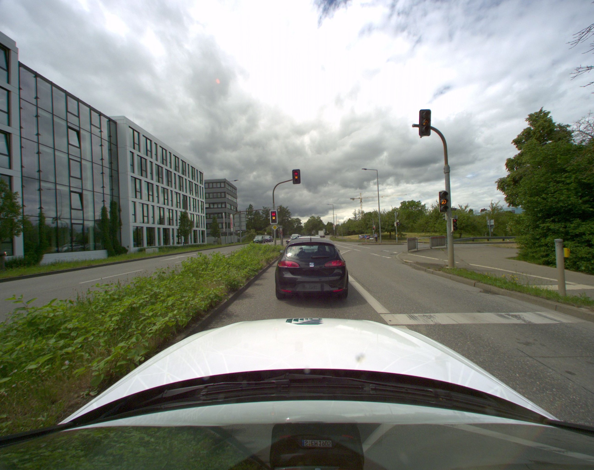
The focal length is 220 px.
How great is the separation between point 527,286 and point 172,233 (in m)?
46.3

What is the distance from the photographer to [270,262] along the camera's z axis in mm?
11381

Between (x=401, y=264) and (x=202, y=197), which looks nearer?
(x=401, y=264)

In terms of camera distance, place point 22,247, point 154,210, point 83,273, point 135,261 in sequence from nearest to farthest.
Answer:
point 83,273, point 135,261, point 22,247, point 154,210

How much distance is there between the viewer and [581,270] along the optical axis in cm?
840

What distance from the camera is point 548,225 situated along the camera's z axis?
9.34 metres

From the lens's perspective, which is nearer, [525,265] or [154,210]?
[525,265]

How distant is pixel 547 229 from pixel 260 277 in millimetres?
12570

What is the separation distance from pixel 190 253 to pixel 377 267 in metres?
17.9

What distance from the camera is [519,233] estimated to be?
1241 centimetres

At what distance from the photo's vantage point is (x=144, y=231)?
33399mm

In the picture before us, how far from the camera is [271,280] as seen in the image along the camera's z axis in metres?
7.59

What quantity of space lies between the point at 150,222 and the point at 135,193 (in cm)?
480

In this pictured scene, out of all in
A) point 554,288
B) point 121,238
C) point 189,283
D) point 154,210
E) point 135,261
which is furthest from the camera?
point 154,210

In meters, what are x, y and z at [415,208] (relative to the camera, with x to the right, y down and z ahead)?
(31.55, -6.85, 61.39)

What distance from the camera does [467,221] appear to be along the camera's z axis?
3982cm

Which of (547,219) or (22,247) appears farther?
(22,247)

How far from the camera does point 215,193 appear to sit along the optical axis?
7349 cm

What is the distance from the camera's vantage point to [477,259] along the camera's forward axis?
1208 centimetres

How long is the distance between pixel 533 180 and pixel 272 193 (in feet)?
51.6

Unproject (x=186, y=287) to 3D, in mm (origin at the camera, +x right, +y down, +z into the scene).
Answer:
(-2628, 1213, 5085)

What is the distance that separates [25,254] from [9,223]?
24.8 ft

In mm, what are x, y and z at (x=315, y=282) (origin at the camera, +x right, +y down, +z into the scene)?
(316, 1032, 4747)
